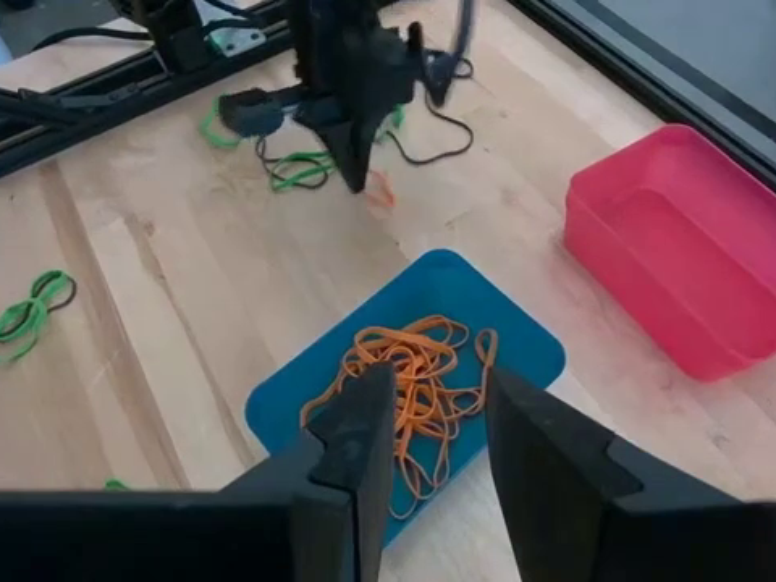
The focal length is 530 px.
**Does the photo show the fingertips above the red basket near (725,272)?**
No.

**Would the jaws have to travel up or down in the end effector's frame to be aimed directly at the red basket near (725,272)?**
down

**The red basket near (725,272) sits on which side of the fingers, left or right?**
right

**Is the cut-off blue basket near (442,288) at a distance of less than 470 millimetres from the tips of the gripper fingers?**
Yes.

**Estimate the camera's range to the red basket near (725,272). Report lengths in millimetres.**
432

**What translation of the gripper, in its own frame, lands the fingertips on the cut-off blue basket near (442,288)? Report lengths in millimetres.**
right: 25; down: 84; forward: 287

